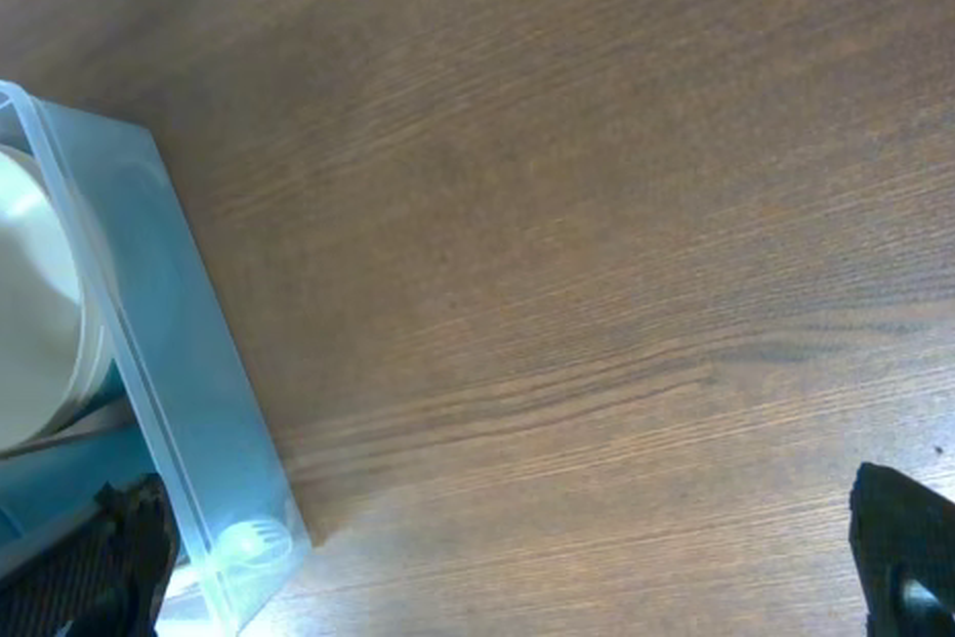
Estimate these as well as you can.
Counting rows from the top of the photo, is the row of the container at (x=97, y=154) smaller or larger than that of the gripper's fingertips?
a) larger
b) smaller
b)
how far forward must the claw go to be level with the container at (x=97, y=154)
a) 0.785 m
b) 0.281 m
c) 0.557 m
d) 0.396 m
b)
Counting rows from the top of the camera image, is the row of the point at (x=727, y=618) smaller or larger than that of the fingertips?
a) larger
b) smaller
a)
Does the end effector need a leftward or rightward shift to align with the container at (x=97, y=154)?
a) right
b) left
b)
